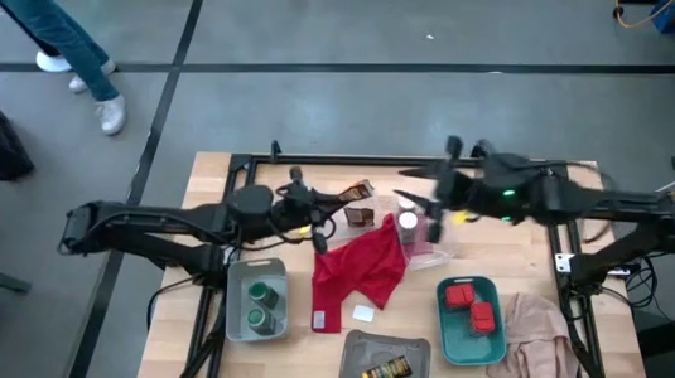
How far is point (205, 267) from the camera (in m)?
0.893
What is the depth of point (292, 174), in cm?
78.6
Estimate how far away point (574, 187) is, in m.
0.628
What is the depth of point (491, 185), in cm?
57.6
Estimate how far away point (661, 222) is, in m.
0.636
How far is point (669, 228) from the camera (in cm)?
64.7
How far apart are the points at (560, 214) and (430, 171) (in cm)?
21.3
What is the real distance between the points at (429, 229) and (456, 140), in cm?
15.2
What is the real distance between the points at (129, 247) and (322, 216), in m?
0.388
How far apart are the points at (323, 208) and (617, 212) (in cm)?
50.7
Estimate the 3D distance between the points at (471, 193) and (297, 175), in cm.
34.3
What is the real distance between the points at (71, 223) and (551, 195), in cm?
82.6
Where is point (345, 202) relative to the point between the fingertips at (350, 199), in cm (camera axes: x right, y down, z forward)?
-0.9, 0.6, -1.1
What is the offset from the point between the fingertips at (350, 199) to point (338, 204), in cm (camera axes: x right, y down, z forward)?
-2.1, 1.1, -1.8
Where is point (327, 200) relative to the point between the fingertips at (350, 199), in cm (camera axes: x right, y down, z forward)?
-4.3, 0.4, -2.4
